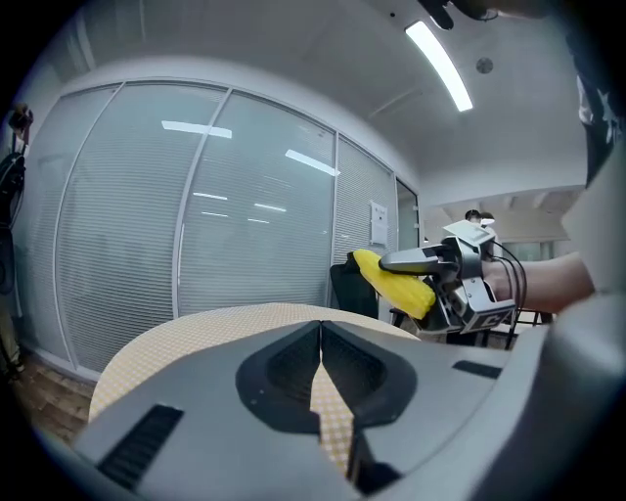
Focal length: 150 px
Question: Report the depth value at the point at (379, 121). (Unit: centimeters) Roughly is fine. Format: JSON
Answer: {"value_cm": 177}

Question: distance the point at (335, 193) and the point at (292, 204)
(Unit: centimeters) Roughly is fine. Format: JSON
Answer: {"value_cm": 44}

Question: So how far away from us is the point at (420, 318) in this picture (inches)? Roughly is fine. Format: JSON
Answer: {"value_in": 6}

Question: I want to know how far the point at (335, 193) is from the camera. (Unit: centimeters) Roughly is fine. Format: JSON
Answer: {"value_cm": 126}

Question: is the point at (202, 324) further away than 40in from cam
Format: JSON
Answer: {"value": false}

